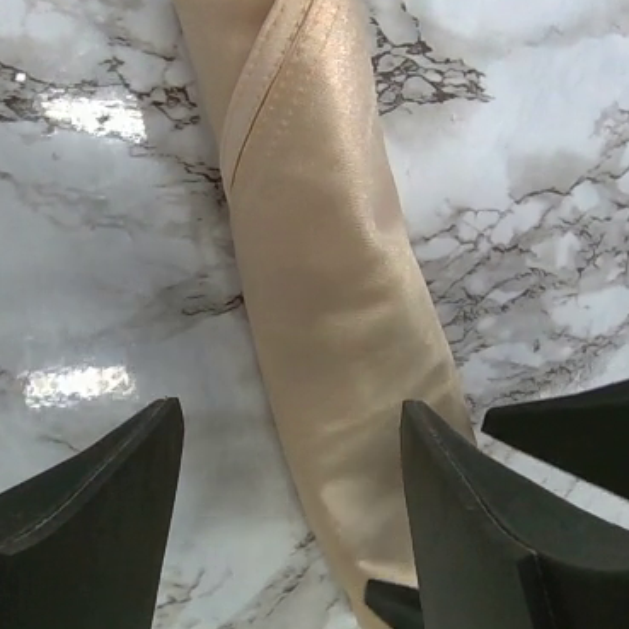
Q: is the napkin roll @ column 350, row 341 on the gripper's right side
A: yes
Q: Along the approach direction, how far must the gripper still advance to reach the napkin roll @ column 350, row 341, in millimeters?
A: 44 millimeters
